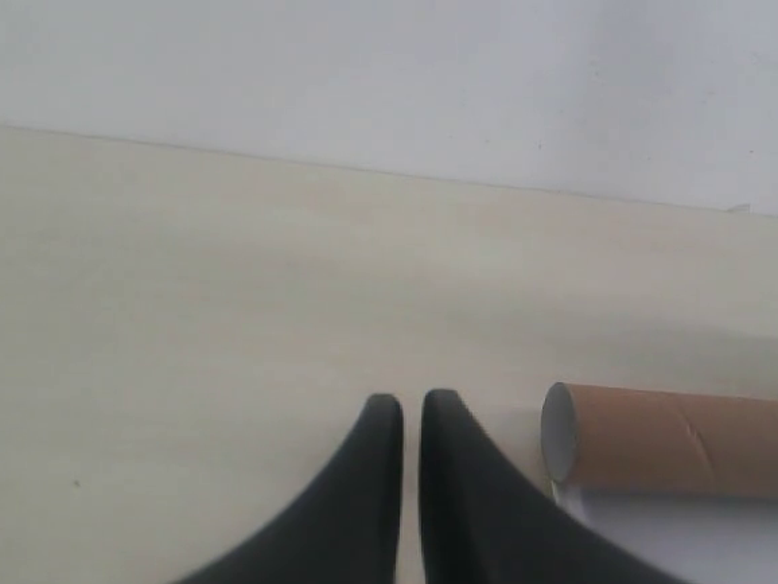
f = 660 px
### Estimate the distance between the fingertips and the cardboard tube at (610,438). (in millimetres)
Distance is 226 millimetres.

